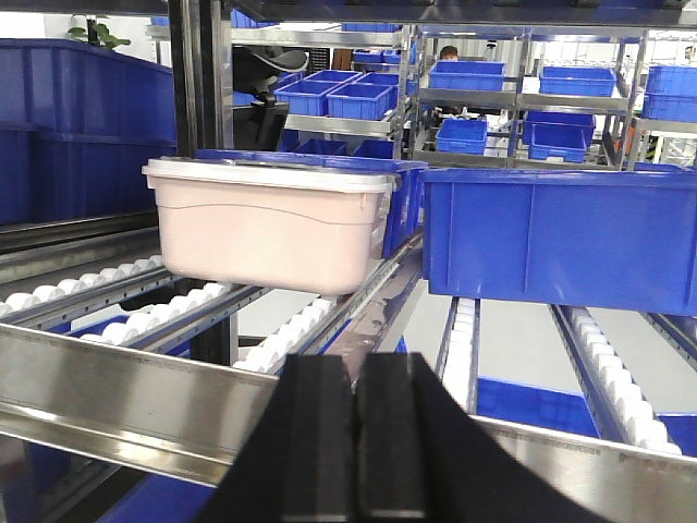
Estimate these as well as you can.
<question>What's the z-distance of point (335, 231) from the camera? Tell me briefly.</question>
<answer>Roughly 633 millimetres from the viewpoint.</answer>
<question>What's the z-distance of point (661, 449) from the camera? Tell me briefly.</question>
<answer>Roughly 369 millimetres from the viewpoint.</answer>
<question>What's the z-distance of point (482, 224) from the camera? Tell me briefly.</question>
<answer>Roughly 691 millimetres from the viewpoint.</answer>
<question>What's the z-distance of point (450, 388) from the camera? Tell me briefly.</question>
<answer>Roughly 429 millimetres from the viewpoint.</answer>
